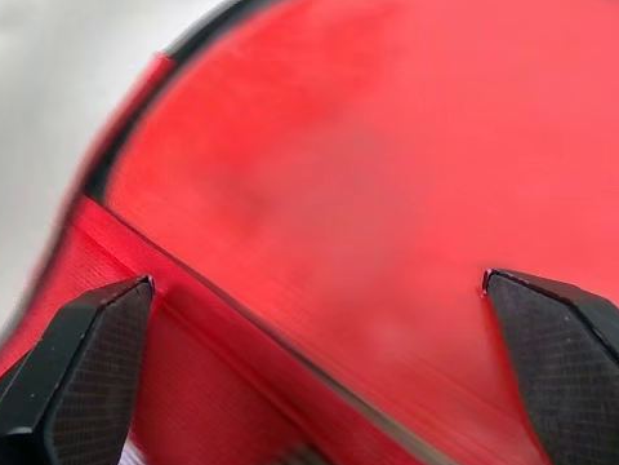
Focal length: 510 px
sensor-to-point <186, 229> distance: 0.118 m.
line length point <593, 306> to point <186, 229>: 0.082 m.
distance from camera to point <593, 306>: 0.077 m.
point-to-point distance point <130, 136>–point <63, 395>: 0.097 m.
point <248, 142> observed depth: 0.127 m.
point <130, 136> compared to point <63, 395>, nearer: Point <63, 395>.
